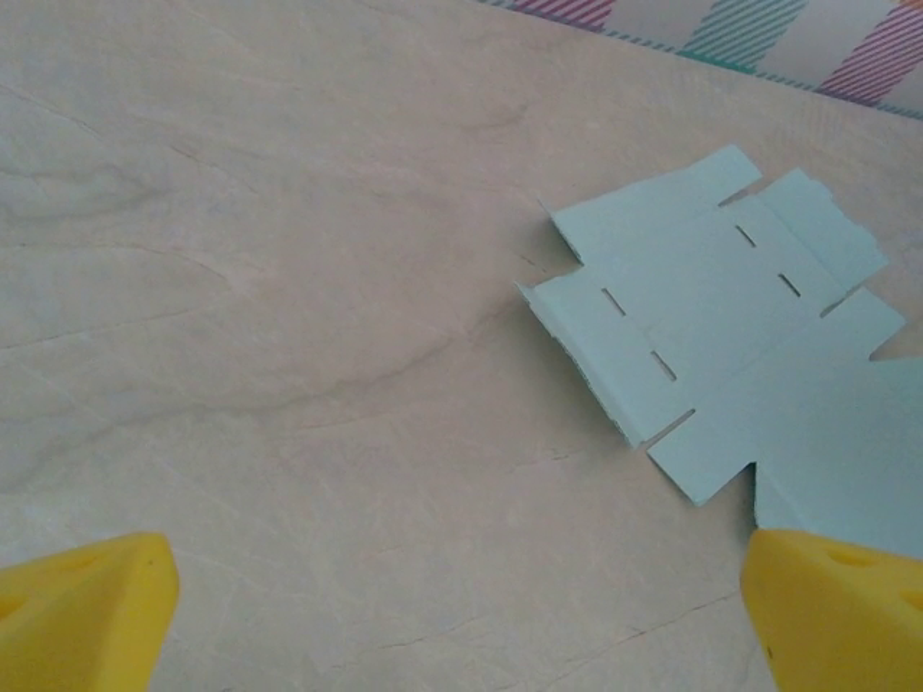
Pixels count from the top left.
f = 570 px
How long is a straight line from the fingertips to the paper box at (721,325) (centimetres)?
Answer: About 30.7 centimeters
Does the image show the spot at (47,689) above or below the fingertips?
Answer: Below
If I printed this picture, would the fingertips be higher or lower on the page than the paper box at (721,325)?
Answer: Lower
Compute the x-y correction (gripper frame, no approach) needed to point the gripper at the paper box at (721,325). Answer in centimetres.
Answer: Right 16.5 centimeters; down 6.7 centimeters
